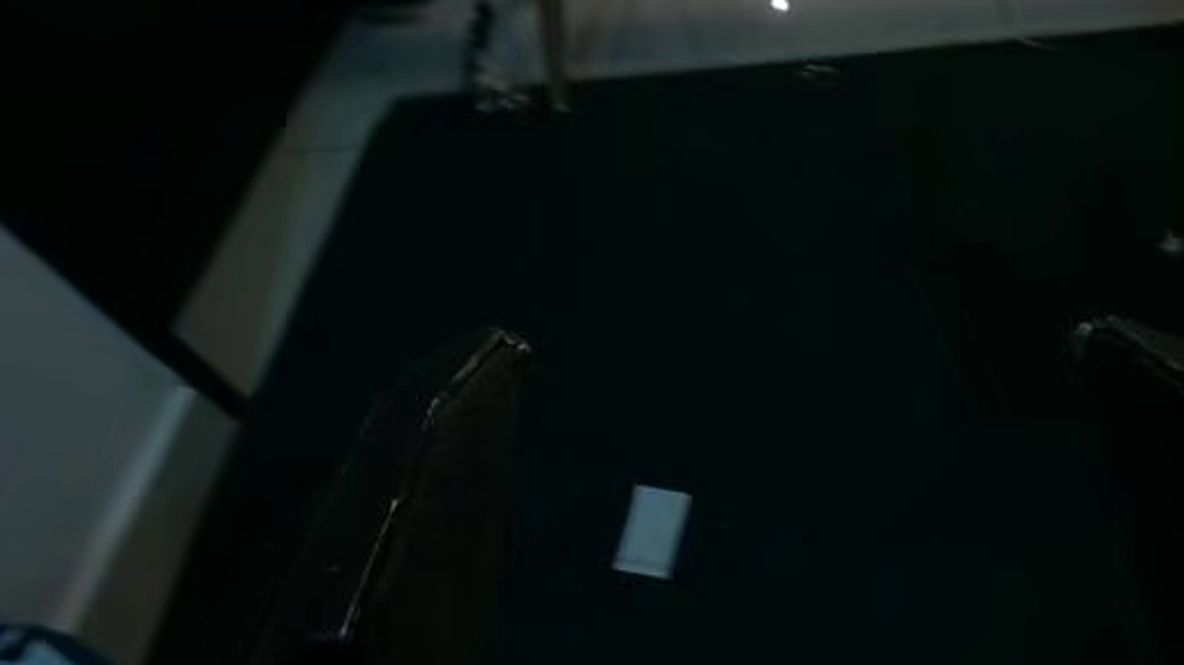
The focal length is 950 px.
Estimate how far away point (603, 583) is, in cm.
87.9
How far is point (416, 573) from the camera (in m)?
0.076
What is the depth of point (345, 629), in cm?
6.8
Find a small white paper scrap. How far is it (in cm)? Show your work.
Location: (661, 513)
Endpoints: (641, 574), (663, 491)
Span in pixels = sqrt((663 - 641)**2 + (574 - 491)**2) = 86 px
Actual span ~ 7.8 cm
Depth = focal length * actual span / span in pixels = 950 * 7.8 / 86 = 86.2 cm
